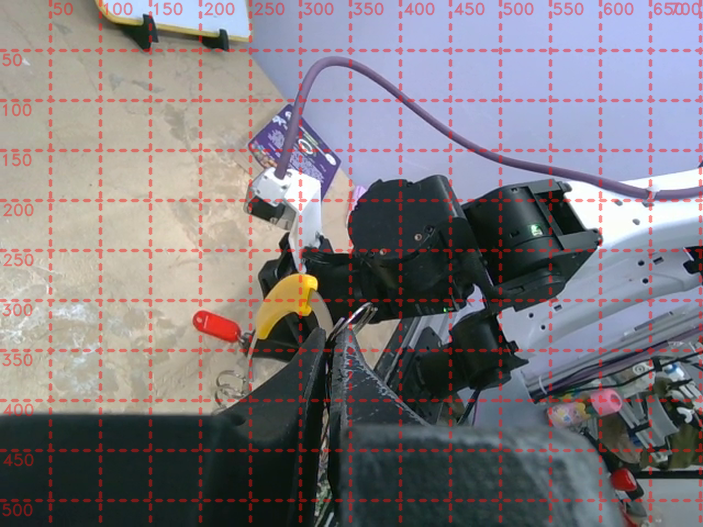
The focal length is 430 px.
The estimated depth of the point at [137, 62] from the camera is 519 mm.
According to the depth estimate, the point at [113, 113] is 447 mm from the camera.
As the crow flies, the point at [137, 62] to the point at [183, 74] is 66 mm.
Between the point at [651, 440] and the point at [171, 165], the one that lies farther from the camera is the point at [651, 440].
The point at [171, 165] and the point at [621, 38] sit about 626 mm from each other.
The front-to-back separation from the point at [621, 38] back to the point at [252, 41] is 192 mm.
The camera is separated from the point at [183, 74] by 574 mm.
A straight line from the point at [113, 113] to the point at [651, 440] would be 1518 mm long.
